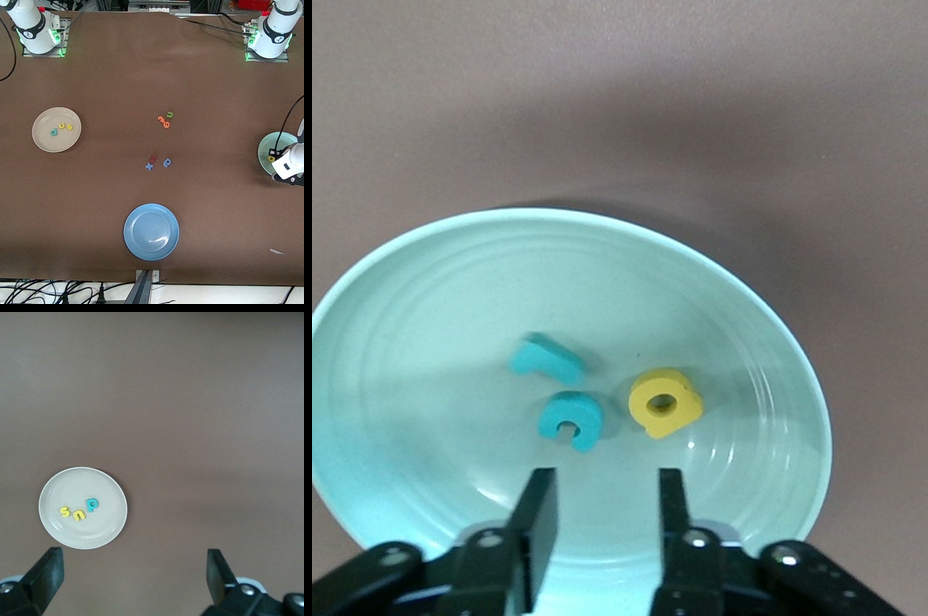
the green plate near (x=342, y=323) alignment move from the gripper's centerline	Left 92 millimetres, then up 53 millimetres.
the green plate near (x=342, y=323) depth	177 millimetres.
